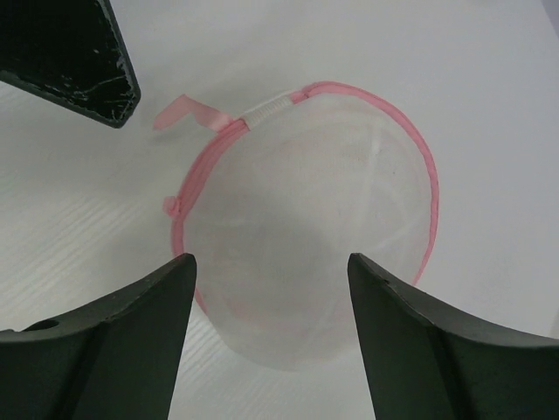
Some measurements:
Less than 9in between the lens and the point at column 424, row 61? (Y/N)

N.

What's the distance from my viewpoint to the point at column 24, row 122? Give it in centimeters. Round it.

21

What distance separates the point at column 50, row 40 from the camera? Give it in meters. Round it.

0.08

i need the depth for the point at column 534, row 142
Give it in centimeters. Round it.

43

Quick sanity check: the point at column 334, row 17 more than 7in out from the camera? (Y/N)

Y.

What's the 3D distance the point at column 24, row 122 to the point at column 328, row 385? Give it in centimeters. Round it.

29

